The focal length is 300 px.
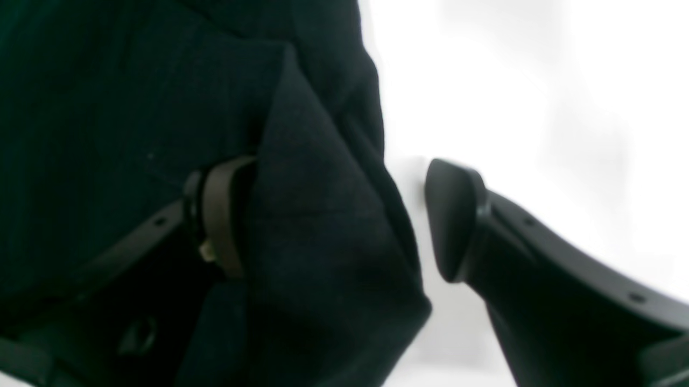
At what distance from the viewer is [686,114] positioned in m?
0.132

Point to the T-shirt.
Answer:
[322,225]

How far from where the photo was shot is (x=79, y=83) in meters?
0.134
